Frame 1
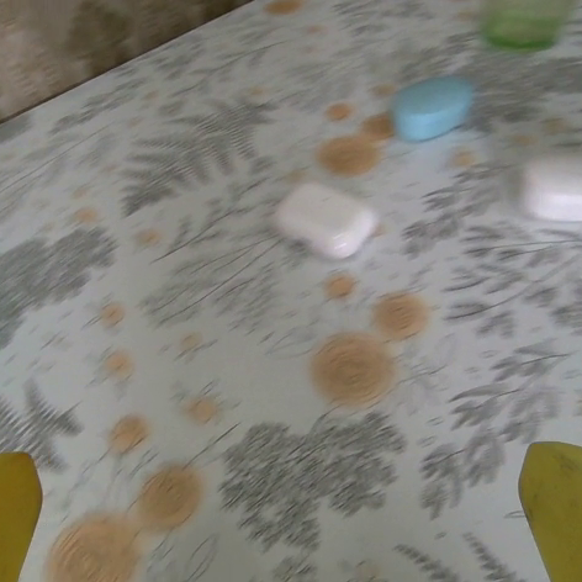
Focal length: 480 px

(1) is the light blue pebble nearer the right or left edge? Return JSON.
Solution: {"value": "right"}
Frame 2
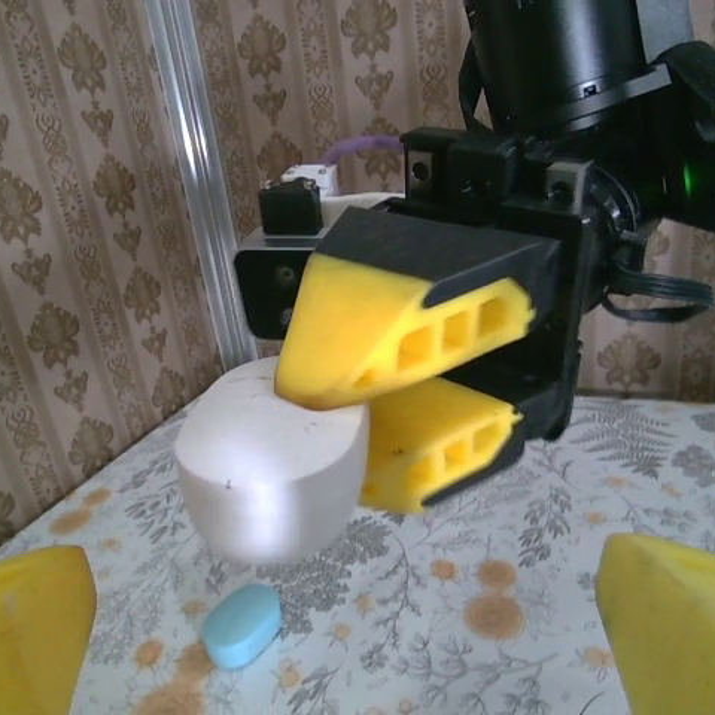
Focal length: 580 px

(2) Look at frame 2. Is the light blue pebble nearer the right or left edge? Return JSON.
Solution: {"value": "left"}
